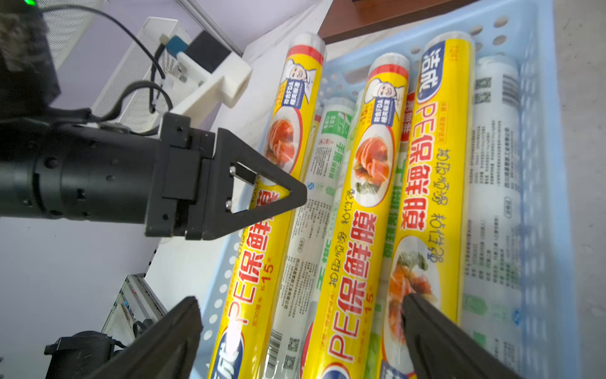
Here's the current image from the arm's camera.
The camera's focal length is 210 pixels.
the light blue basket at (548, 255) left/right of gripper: right
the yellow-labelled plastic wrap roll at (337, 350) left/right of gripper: right
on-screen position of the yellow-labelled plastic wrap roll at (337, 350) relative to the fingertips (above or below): below
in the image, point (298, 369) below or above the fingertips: below
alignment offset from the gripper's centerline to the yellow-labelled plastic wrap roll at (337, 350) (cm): 2.4 to the right, then 6.1 down
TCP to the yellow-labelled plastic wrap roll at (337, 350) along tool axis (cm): 1.5
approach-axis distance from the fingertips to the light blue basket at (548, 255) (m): 0.013
